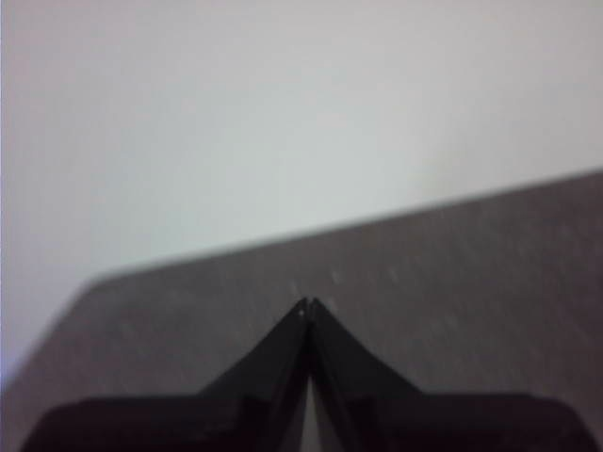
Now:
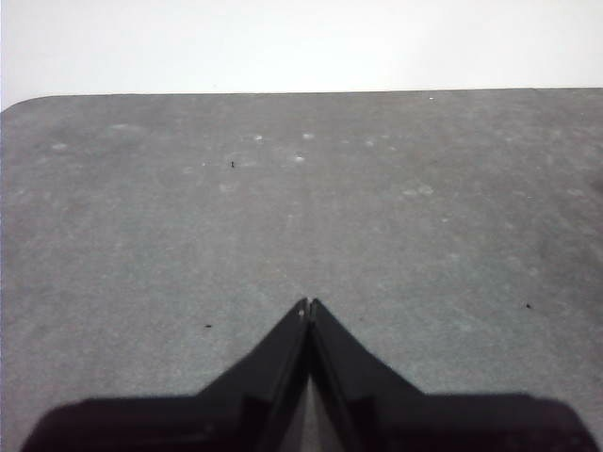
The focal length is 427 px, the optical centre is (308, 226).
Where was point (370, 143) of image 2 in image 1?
[395, 279]
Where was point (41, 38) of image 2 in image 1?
[102, 232]
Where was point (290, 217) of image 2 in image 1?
hidden
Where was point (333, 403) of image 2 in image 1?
on the gripper
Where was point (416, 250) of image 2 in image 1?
hidden
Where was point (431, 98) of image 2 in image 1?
[442, 215]
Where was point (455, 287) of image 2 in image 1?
hidden
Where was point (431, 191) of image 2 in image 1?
[458, 328]
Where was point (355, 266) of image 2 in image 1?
hidden
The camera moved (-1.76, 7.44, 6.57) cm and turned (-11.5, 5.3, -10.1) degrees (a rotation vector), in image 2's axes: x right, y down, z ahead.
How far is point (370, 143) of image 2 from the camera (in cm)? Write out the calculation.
In image 1: (395, 279)
Lens distortion: small
With the camera's turn undone = (395, 279) rotated by (11.5, -5.3, 10.1) degrees = (351, 204)
Disparity in y = 204 - 143 = 61 px
Pixels from centre = 204 - 226 = -22 px
Depth = (focal length × move down - pixels from centre × move ahead) / disparity = (427 × 7.44 - (-22) × 6.57) / 61 = (3176.88 - (-144.54)) / 61 = 3321.42 / 61 = 54.4 cm
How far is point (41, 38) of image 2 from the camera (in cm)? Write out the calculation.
In image 1: (102, 232)
Lens distortion: small
With the camera's turn undone = (102, 232) rotated by (11.5, -5.3, 10.1) degrees = (55, 101)
Disparity in y = 101 - 38 = 63 px
Pixels from centre = 101 - 226 = -125 px
Depth = (focal length × move down - pixels from centre × move ahead) / disparity = (427 × 7.44 - (-125) × 6.57) / 63 = (3176.88 - (-821.25)) / 63 = 3998.13 / 63 = 63.5 cm
